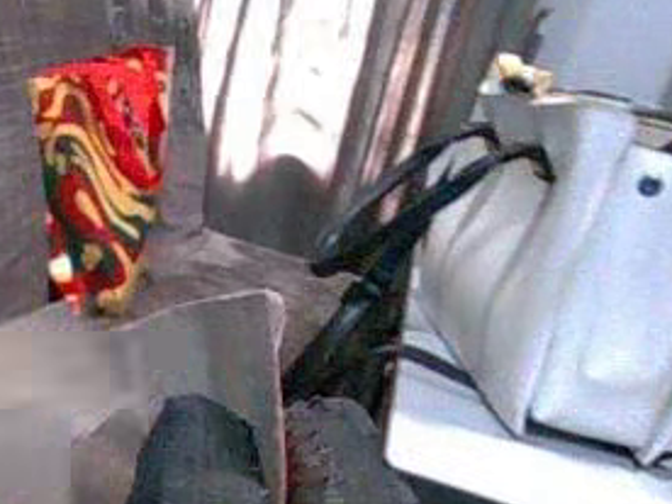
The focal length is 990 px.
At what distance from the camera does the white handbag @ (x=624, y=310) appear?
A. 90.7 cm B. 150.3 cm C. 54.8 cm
C
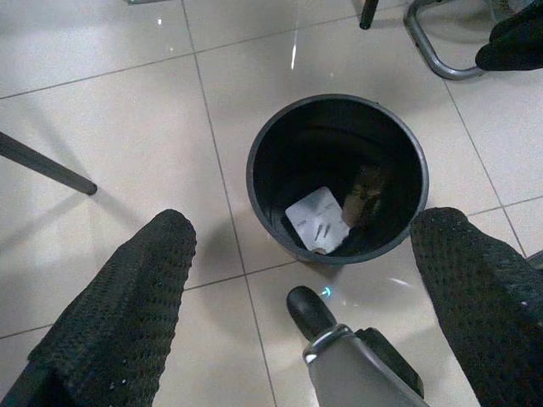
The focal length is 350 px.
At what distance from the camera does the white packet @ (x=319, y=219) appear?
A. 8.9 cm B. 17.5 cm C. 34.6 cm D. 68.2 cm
D
